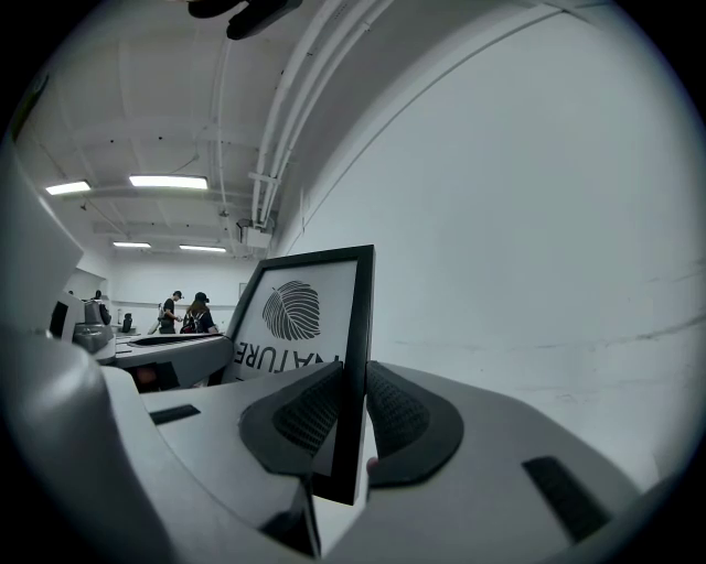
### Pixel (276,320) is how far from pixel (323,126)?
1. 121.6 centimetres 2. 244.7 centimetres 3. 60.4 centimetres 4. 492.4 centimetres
2

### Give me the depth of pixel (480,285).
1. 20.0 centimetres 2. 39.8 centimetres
2

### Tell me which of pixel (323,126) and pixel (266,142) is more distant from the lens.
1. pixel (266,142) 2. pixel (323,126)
2

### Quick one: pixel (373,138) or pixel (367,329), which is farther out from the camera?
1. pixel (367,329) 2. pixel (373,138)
2

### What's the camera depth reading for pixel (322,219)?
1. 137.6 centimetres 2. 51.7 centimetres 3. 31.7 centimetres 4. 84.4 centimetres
1

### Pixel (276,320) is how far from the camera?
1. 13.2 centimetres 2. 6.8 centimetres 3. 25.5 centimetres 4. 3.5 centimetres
1

